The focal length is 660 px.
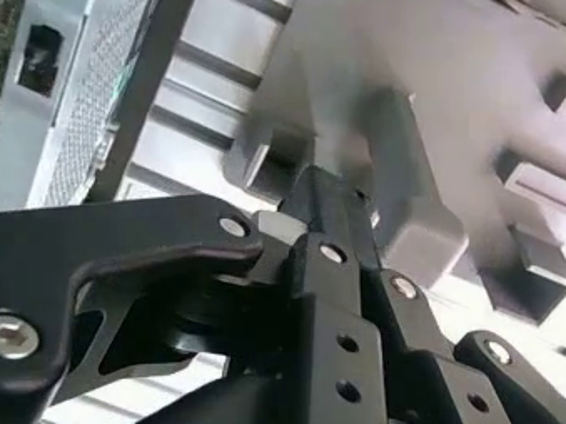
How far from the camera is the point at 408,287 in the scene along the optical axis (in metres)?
0.132

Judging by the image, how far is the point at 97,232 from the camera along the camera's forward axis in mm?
98

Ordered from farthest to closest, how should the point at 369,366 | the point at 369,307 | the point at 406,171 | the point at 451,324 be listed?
the point at 451,324 > the point at 406,171 > the point at 369,307 > the point at 369,366

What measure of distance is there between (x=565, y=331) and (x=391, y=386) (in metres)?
0.373

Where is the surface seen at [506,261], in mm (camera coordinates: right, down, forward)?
(137, 30, 403)

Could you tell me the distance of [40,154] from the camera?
0.199 m

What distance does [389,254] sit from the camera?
0.790ft

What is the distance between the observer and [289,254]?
12.7 centimetres

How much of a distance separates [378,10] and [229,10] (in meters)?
0.075

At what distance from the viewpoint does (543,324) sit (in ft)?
1.244

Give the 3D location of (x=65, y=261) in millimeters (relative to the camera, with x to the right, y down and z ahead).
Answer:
(-29, 7, 89)

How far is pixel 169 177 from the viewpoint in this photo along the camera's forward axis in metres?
0.391

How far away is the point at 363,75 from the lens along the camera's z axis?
1.151 feet

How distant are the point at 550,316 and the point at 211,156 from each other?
0.215 metres

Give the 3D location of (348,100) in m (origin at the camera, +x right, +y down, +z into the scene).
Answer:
(0.035, -0.059, 0.358)

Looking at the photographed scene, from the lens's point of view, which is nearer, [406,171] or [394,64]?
[406,171]

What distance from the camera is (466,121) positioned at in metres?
0.360

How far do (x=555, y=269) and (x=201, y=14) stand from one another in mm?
236

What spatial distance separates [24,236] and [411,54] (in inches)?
11.26

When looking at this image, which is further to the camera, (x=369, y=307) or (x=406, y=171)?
(x=406, y=171)

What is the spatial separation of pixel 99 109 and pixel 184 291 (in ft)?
0.618

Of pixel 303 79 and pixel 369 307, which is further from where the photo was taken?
pixel 303 79

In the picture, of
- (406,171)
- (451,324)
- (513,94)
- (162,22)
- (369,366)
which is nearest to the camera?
(369,366)
